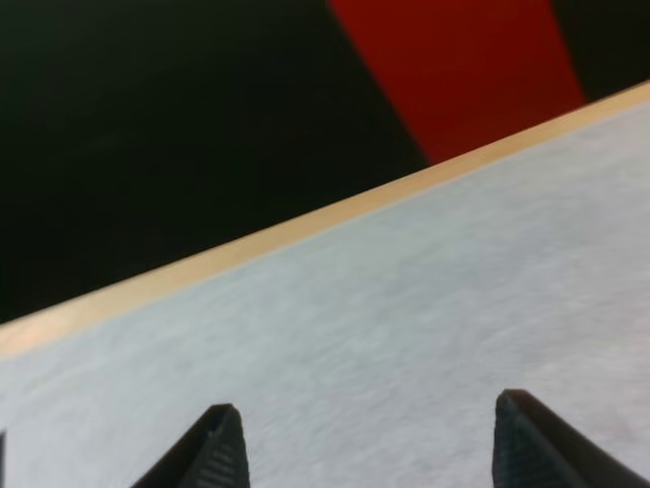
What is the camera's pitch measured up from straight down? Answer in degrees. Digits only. 48
